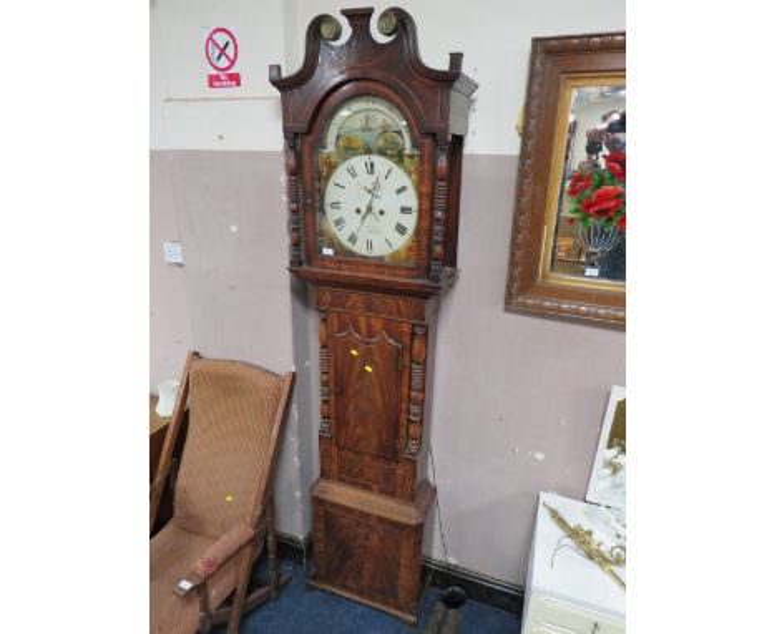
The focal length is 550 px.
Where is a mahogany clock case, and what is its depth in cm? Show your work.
Position in the image: (376, 307)
Endpoints: (371, 9), (376, 606)
Size in pixels = √((376 - 371)² + (606 - 9)²) = 597 px
Actual size ≈ 203.6 cm
Depth = focal length × actual size / size in pixels = 550 × 203.6 / 597 = 187.6 cm
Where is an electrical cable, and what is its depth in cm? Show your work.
Position in the image: (439, 505)
Endpoints: (430, 442), (449, 565)
Size in pixels = √((449 - 430)² + (565 - 442)²) = 124 px
Actual size ≈ 52.2 cm
Depth = focal length × actual size / size in pixels = 550 × 52.2 / 124 = 231.5 cm
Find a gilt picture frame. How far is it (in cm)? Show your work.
Position in the image: (571, 183)
Endpoints: (565, 316), (578, 37)
Size in pixels = √((578 - 565)² + (316 - 37)²) = 279 px
Actual size ≈ 87.0 cm
Depth = focal length × actual size / size in pixels = 550 × 87.0 / 279 = 171.5 cm
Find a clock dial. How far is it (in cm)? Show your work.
Position in the image: (369, 185)
Endpoints: (366, 95), (372, 259)
Size in pixels = √((372 - 366)² + (259 - 95)²) = 164 px
Actual size ≈ 51.2 cm
Depth = focal length × actual size / size in pixels = 550 × 51.2 / 164 = 171.7 cm
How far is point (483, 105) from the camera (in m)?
1.752
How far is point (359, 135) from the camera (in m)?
1.678
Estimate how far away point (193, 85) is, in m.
1.969
